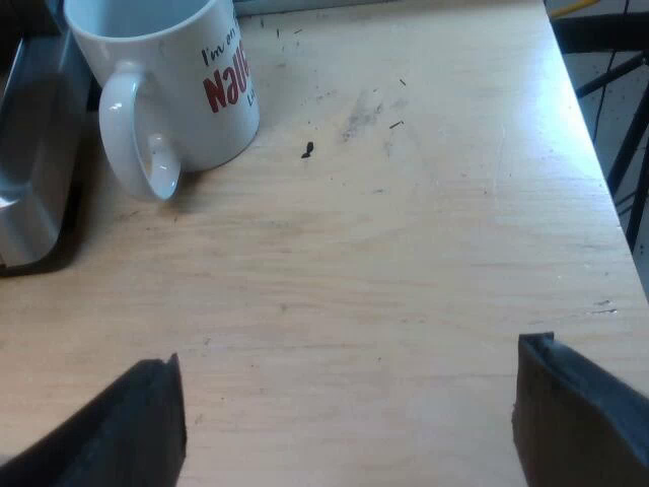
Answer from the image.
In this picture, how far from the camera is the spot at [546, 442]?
9.9 cm
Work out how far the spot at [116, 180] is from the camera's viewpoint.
36.5 cm
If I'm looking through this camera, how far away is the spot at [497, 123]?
36.0 cm
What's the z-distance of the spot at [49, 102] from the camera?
33.1 cm
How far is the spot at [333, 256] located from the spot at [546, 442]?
22.7 cm
